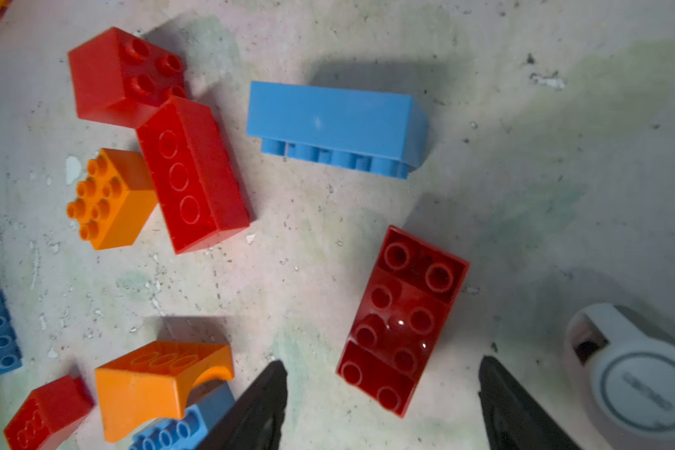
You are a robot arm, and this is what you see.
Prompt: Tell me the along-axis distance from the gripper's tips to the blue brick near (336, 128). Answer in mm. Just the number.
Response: 35

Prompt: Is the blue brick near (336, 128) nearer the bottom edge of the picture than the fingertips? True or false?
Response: false

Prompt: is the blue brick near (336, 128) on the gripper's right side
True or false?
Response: false

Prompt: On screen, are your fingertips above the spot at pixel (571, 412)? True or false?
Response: true

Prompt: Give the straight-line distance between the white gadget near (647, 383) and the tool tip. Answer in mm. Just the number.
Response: 76

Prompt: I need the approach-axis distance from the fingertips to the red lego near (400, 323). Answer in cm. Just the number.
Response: 1.5

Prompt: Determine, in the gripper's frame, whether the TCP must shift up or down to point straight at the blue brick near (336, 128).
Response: up

